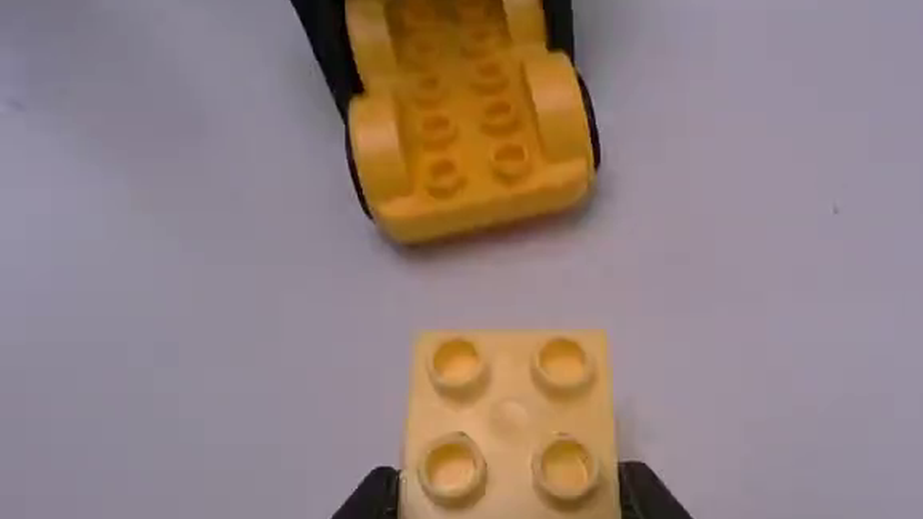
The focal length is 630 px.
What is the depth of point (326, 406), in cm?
14.2
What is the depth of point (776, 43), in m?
0.199
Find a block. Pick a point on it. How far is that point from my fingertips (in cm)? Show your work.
Where the fingertips would meet: at (517, 502), depth ~ 9.5 cm
Block: at (470, 120), depth ~ 16.1 cm
Ahead = object depth - fingertip depth = 16.1 - 9.5 = 6.6 cm
Right of the fingertips ~ -1.2 cm
Down from the fingertips ~ -7.4 cm
Straight-line distance = sqrt(ahead**2 + right**2 + down**2) = sqrt(6.6**2 + (-1.2)**2 + (-7.4)**2) = 10.0 cm
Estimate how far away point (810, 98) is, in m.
0.182
